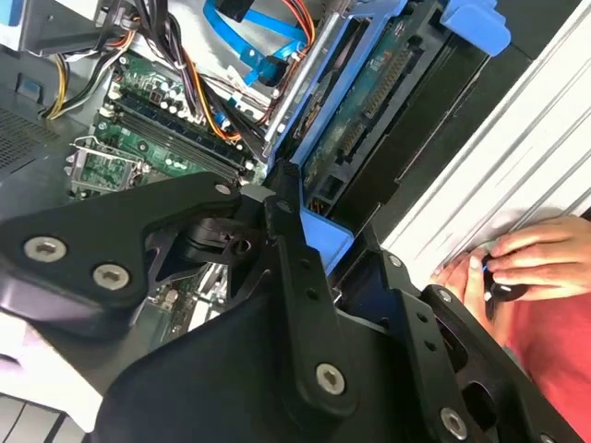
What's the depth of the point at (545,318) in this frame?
24.5 inches or so.
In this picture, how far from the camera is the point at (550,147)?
About 15.8 inches from the camera.
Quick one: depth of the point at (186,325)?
17.4 inches from the camera.
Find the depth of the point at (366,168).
4.9 inches from the camera.
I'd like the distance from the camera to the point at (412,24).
4.2 inches from the camera.
